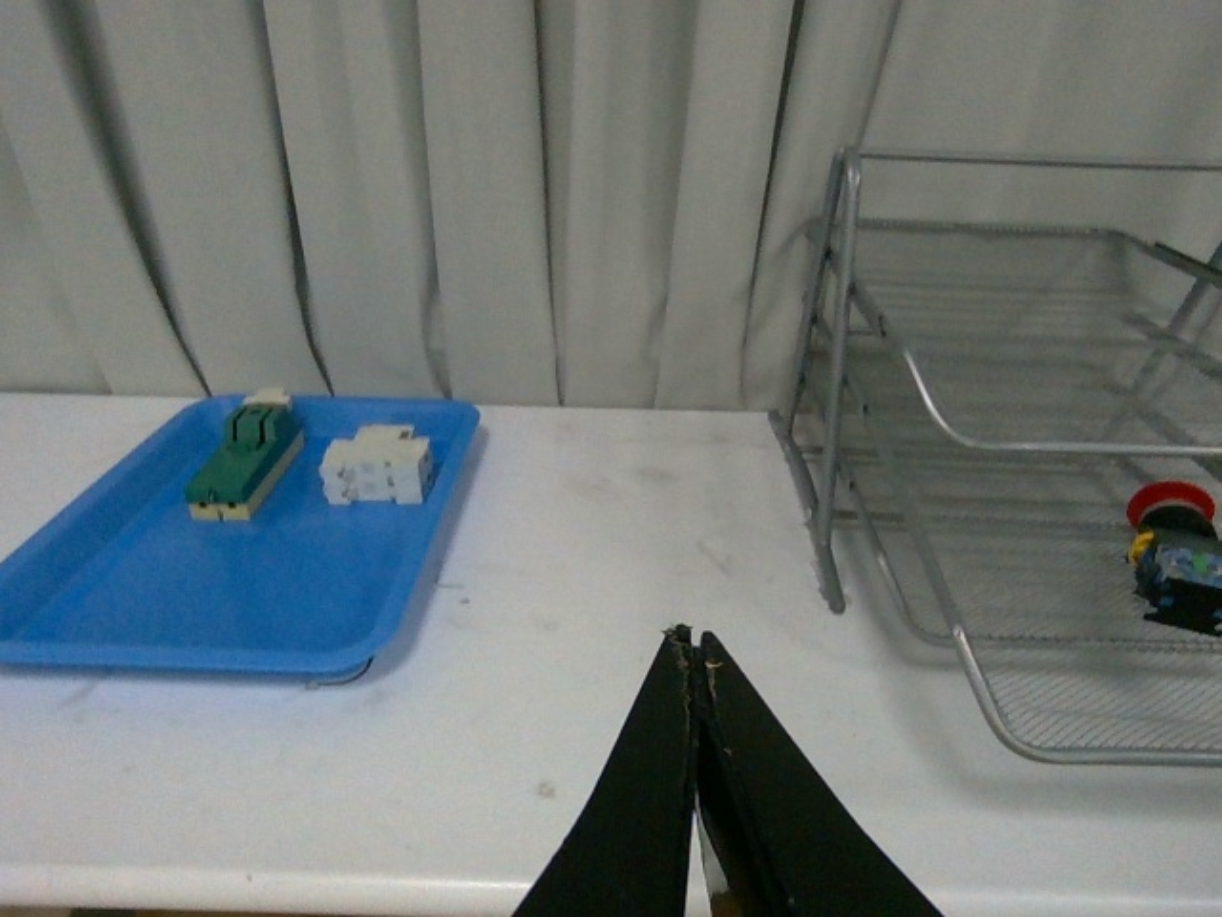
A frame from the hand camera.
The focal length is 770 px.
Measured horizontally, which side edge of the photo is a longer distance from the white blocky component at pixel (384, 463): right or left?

Right.

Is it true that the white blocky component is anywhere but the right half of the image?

Yes.

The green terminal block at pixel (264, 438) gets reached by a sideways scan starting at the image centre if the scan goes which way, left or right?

Left.

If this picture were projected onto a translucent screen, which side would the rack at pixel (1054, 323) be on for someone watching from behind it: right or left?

Left.

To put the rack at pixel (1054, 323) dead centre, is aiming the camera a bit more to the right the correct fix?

Yes.

